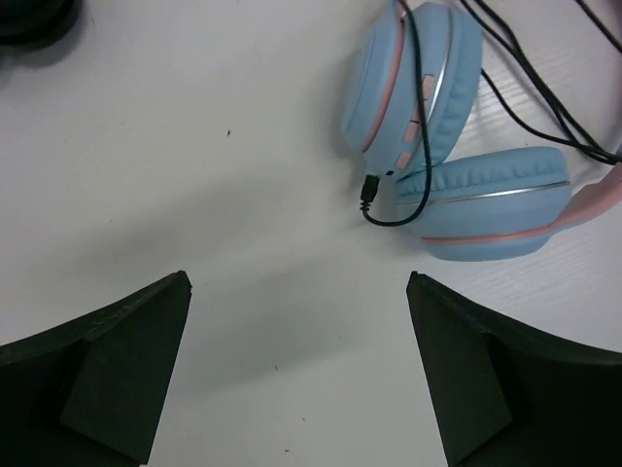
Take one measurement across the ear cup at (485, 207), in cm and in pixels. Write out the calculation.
True size ≈ 7.4 cm
Edge pixels: (417, 219), (570, 193)
Size in the image = √((570 - 417)² + (219 - 193)²) = 155 px
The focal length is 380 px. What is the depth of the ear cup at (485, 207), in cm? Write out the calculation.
Distance = focal length × true size / size in the image = 380 × 7.4 / 155 = 18.1 cm
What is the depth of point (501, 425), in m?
0.076
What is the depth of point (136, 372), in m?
0.105
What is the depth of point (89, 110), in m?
0.247
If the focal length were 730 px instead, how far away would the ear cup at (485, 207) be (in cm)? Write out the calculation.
Distance = focal length × true size / size in the image = 730 × 7.4 / 155 = 34.9 cm
